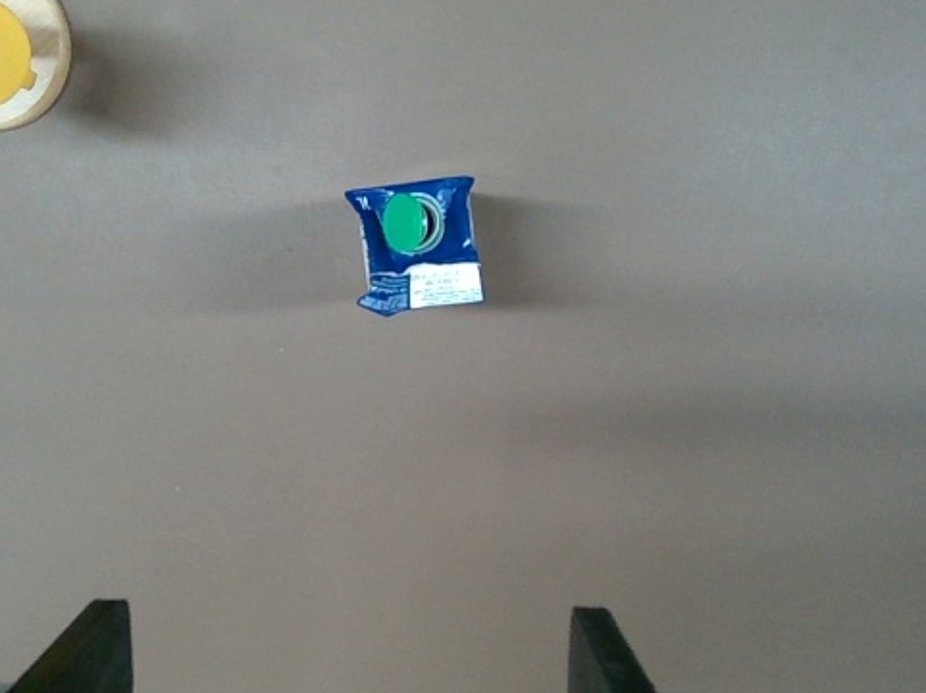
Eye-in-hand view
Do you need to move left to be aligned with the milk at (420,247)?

Nope.

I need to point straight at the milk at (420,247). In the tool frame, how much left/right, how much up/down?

Right: 0.8 inches, up: 4.1 inches.

